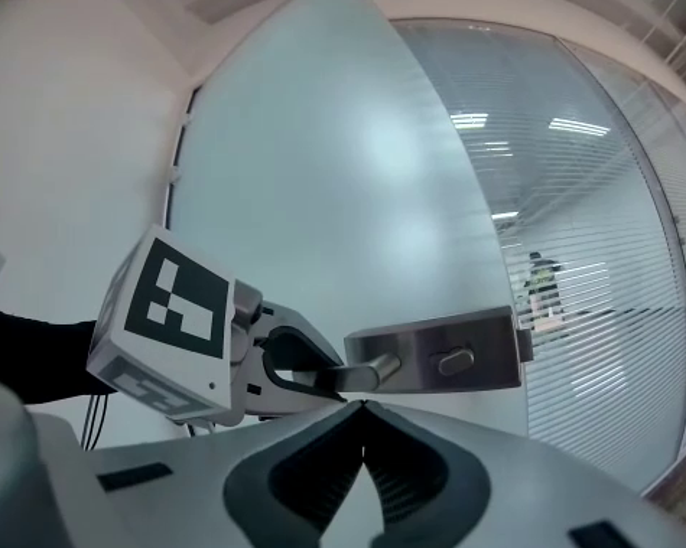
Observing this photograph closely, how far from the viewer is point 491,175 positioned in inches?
19.31

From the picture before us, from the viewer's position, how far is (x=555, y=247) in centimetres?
42.5

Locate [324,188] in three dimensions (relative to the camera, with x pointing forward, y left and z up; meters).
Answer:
(0.547, 0.050, 0.222)

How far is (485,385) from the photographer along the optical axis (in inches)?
5.55

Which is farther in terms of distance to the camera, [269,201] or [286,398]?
[269,201]

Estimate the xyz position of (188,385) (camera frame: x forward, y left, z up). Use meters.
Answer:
(0.081, 0.071, -0.048)

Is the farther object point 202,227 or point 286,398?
point 202,227

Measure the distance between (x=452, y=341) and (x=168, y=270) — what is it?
197mm

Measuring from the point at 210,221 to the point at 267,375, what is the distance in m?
0.656

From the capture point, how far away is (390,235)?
1.673 ft

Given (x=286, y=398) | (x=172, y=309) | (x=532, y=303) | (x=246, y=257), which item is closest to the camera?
(x=172, y=309)

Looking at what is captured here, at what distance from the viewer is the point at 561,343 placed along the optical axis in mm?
381

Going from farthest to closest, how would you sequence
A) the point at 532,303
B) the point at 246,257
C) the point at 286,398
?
the point at 246,257, the point at 532,303, the point at 286,398

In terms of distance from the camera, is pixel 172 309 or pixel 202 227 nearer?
pixel 172 309

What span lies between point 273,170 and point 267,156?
6.9cm

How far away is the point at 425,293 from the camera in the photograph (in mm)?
470

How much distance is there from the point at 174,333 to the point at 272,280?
1.588 feet

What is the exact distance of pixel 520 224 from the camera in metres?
0.455

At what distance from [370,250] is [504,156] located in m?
0.489

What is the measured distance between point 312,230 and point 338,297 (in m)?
0.183

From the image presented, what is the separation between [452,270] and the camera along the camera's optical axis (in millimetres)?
462

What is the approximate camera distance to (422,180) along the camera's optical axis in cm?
51.5

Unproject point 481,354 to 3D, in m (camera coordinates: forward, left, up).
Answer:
(0.146, -0.110, -0.063)
